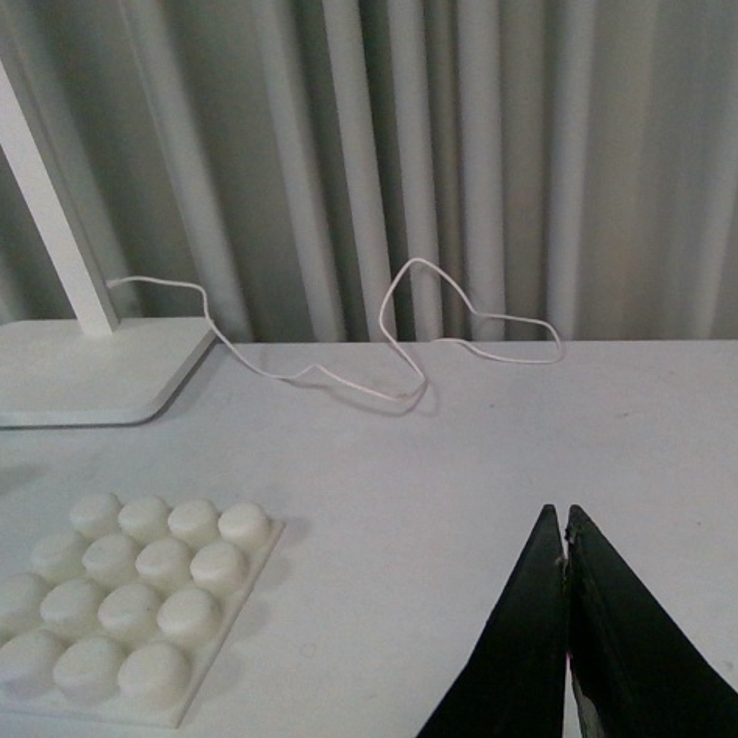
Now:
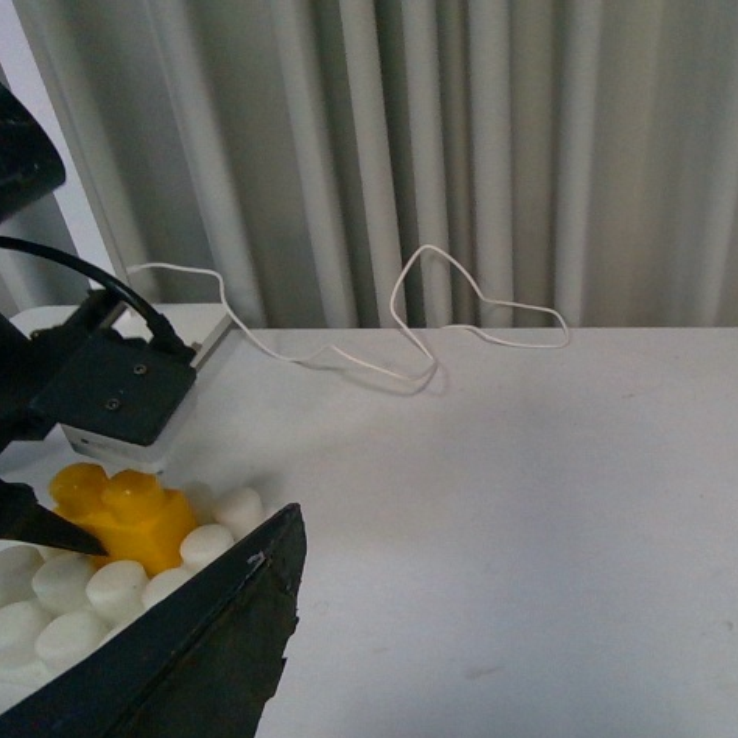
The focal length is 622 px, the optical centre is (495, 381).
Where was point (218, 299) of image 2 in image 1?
[202, 313]
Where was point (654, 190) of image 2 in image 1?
[649, 200]
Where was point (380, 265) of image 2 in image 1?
[369, 277]
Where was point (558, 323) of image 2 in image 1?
[551, 336]
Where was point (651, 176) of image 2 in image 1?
[646, 186]
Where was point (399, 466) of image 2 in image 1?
[389, 493]
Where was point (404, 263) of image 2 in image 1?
[392, 276]
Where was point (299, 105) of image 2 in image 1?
[283, 114]
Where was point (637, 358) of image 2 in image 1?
[632, 373]
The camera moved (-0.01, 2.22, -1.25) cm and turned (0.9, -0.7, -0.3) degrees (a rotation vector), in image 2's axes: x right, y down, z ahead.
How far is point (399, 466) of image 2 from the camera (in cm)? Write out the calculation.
Same point in image 1: (389, 493)
Lens distortion: small
Corrected for the turn = (389, 493) rotated by (-0.9, 0.7, 0.3) degrees = (396, 502)
Shift in y = 502 - 466 = 36 px
Pixels from centre = 502 - 381 = 121 px
Depth = (focal length * move down - pixels from centre * move ahead) / shift = (622 * 2.22 - 121 * (-1.25)) / 36 = (1380.84 - (-151.25)) / 36 = 1532.09 / 36 = 42.6 cm
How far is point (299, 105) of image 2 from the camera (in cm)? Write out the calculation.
Same point in image 1: (283, 114)
Lens distortion: small
Corrected for the turn = (283, 114) rotated by (-0.9, 0.7, 0.3) degrees = (294, 125)
Shift in y = 125 - 105 = 20 px
Pixels from centre = 125 - 381 = -256 px
Depth = (focal length * move down - pixels from centre * move ahead) / shift = (622 * 2.22 - (-256) * (-1.25)) / 20 = (1380.84 - 320) / 20 = 1060.84 / 20 = 53.0 cm
